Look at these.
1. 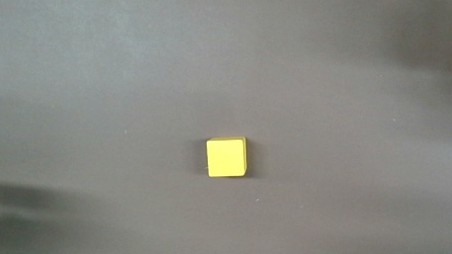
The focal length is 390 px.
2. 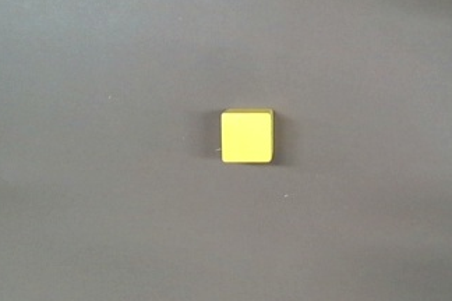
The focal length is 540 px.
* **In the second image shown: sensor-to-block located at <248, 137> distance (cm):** 53.6
